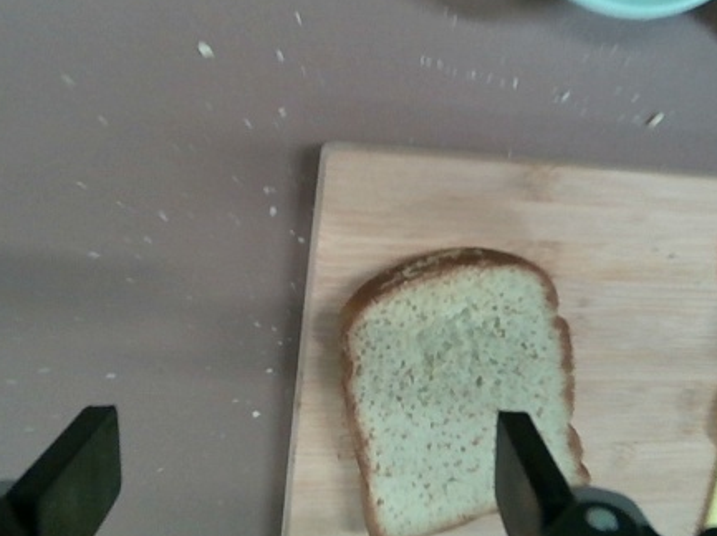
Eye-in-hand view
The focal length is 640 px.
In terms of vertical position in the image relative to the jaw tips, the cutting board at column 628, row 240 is further up.
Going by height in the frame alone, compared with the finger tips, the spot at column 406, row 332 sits higher.
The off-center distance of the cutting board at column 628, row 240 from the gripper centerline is 143 mm to the right.
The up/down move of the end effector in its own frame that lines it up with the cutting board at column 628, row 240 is 20 mm up.
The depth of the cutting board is 306 mm.
